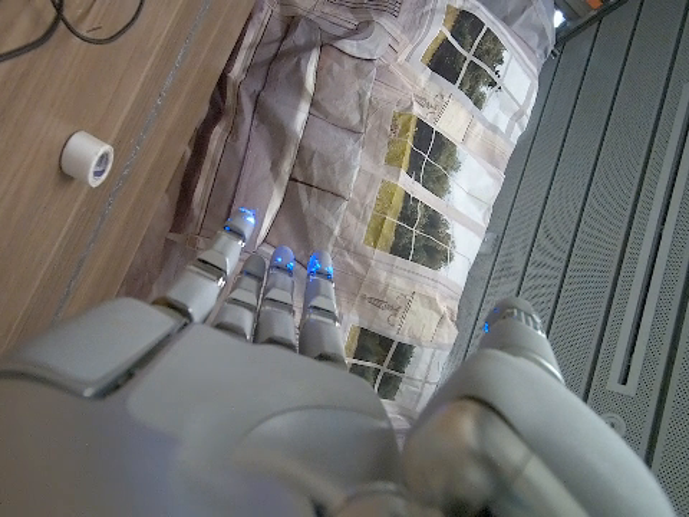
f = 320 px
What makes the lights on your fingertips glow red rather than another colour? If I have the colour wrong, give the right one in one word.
Blue
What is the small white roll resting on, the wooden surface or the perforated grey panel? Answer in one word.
Wood
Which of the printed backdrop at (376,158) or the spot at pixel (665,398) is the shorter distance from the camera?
The printed backdrop at (376,158)
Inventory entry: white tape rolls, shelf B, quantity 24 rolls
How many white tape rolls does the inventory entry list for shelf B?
24 rolls
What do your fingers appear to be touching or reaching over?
The printed fabric
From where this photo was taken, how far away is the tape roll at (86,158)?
26.8cm
